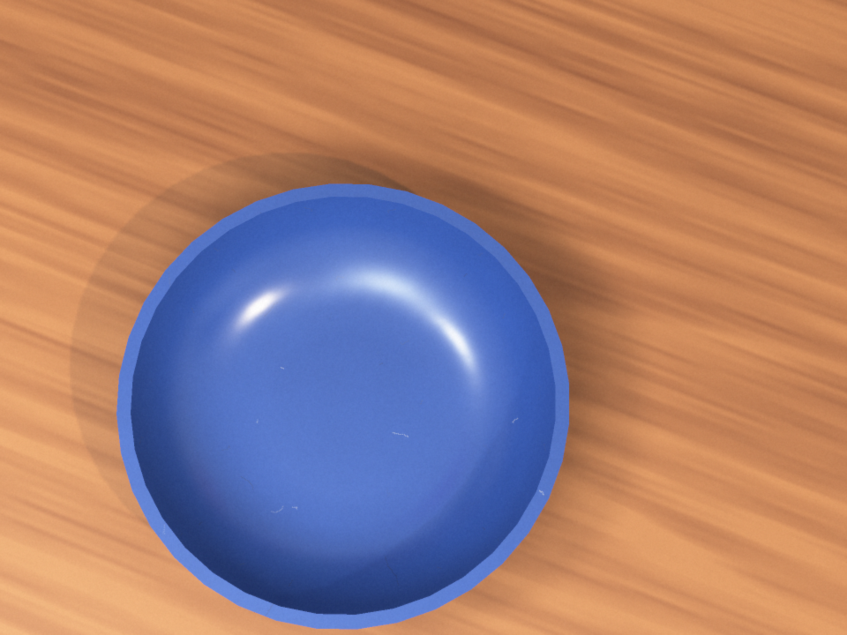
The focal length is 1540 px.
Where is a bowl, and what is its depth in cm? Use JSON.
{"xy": [343, 406], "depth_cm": 34.9}
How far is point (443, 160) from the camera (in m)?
0.37
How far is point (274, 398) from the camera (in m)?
0.35
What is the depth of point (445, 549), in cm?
33.4
